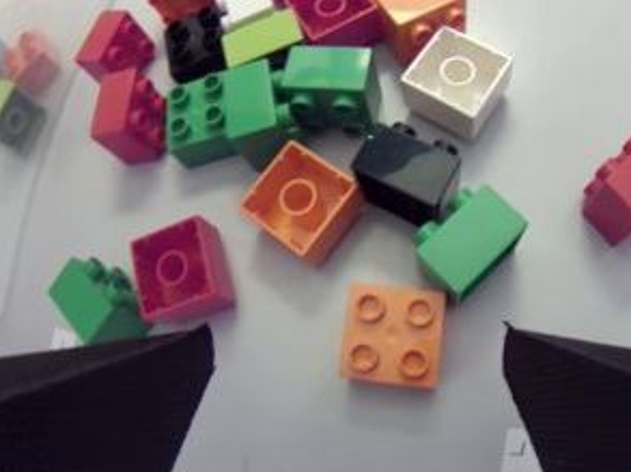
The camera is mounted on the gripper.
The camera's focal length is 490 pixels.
What is the true length of the green brick seen at (466, 246), not its size in pixels? Measure in cm. Number only.

3.3

Please tell me the depth of the orange brick seen at (393, 324) as seen from the camera. Measure in cm. Number only.

15.3

Does the green brick seen at (466, 246) stretch wider than 1 centimeter?

yes

How about the orange brick seen at (393, 324), does it exceed 5.8 centimeters across?

no

From the camera, how far is the green brick seen at (466, 246)? Measure in cm. Number only.

14.4

